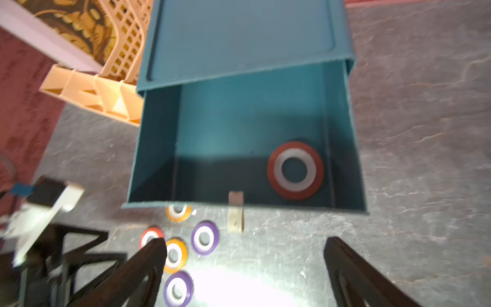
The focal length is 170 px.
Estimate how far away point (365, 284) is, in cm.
6.1
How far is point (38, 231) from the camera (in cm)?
21.3
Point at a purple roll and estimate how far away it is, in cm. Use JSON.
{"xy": [205, 227], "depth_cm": 33.2}
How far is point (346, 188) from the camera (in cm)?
13.6
